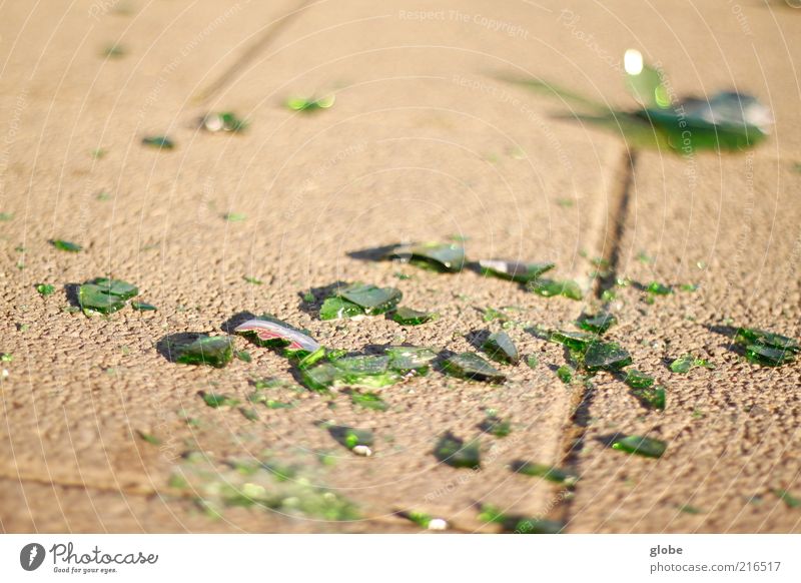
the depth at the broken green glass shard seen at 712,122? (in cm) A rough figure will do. 60 centimetres
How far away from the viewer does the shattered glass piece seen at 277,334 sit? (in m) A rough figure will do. 0.44 metres
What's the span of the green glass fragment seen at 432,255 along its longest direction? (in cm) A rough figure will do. 3 centimetres
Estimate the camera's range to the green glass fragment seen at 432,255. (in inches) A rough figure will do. 19 inches
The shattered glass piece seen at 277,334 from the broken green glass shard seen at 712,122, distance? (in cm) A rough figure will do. 26 centimetres
